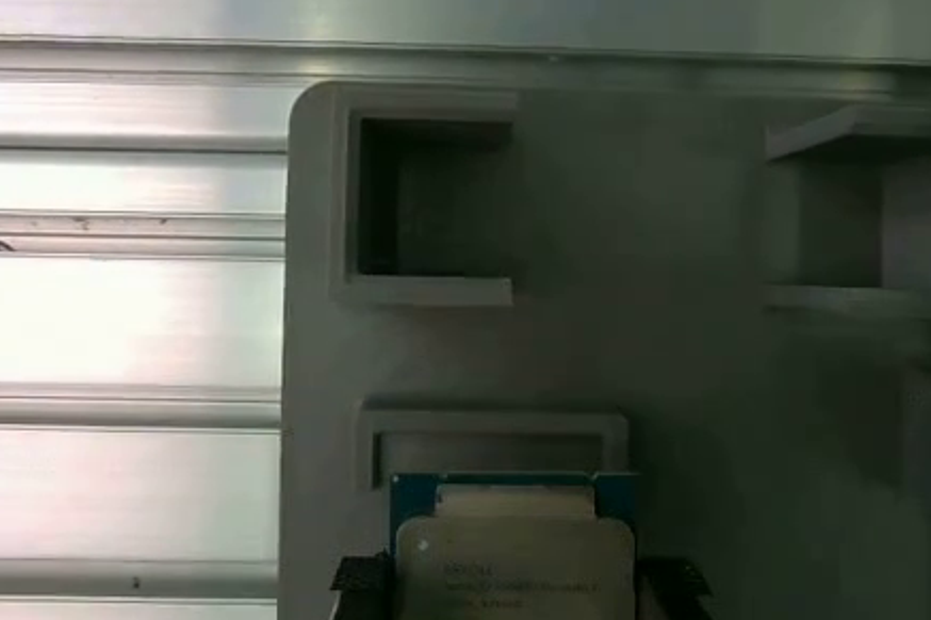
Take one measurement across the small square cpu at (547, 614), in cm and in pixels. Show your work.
Actual size ≈ 4.0 cm
Edges: (397, 614), (633, 614)
Size in pixels = 633 - 397 = 236 px
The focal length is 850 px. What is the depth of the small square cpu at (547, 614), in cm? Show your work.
Depth = focal length × actual size / size in pixels = 850 × 4.0 / 236 = 14.4 cm
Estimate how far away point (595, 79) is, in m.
0.196
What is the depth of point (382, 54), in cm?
19.4
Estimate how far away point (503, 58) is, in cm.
19.5
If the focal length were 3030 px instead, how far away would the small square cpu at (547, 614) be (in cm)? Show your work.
Depth = focal length × actual size / size in pixels = 3030 × 4.0 / 236 = 51.4 cm
